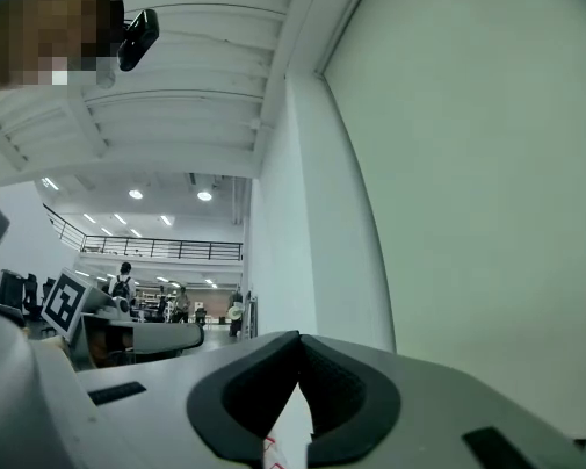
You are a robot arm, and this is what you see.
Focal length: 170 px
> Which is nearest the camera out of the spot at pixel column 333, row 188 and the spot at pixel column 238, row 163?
The spot at pixel column 333, row 188.
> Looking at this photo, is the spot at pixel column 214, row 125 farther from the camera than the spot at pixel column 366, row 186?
Yes.
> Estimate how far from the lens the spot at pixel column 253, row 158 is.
1.74 m.
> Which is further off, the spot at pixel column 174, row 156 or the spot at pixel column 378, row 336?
The spot at pixel column 174, row 156.
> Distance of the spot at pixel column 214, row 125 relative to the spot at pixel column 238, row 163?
0.44 m.
